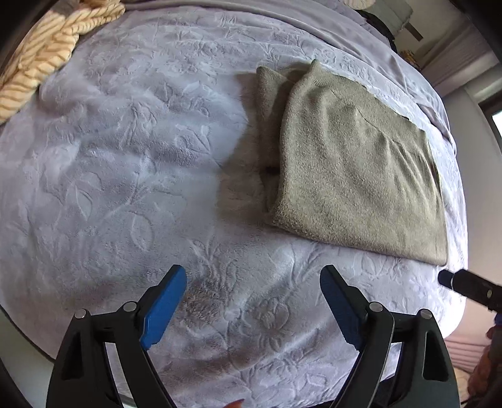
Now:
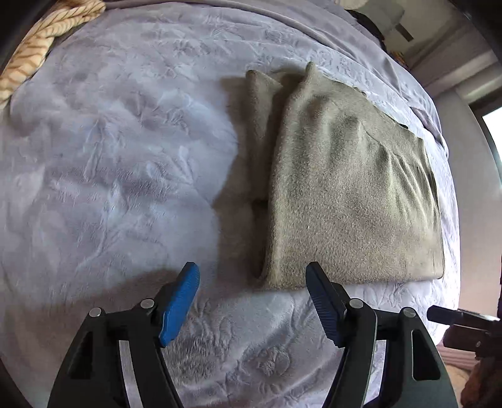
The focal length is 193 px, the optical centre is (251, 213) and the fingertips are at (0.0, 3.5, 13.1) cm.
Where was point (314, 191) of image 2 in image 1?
[314, 156]
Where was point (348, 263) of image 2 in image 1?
[349, 220]
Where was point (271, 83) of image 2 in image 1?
[278, 77]
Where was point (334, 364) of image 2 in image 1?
[332, 326]
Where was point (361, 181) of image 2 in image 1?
[359, 157]
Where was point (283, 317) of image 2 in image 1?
[284, 270]
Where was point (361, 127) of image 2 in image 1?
[358, 113]
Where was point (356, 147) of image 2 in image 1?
[353, 129]
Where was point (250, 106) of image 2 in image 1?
[259, 95]
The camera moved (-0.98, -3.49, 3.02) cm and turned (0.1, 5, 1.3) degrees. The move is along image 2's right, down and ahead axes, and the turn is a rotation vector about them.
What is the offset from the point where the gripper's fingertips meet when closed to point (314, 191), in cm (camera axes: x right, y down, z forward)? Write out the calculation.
Match in image 1: (314, 156)
Lens distortion: too large to triangulate
Depth ≈ 15.9 cm
Right of the camera ≈ 5.4 cm
Down from the camera ≈ -1.9 cm
Offset = (right, down, depth) - fingertips = (5.4, -1.9, 15.9) - (0.0, 3.5, 13.1) = (5.4, -5.4, 2.8) cm
Between the fingers? no
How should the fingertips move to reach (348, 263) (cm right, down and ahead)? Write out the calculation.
Match in image 1: (349, 220)
Lens distortion: too large to triangulate
Depth ≈ 15.7 cm
Right of the camera ≈ 8.9 cm
Down from the camera ≈ 4.6 cm
Offset = (right, down, depth) - fingertips = (8.9, 4.6, 15.7) - (0.0, 3.5, 13.1) = (8.9, 1.1, 2.6) cm
Between the fingers? no
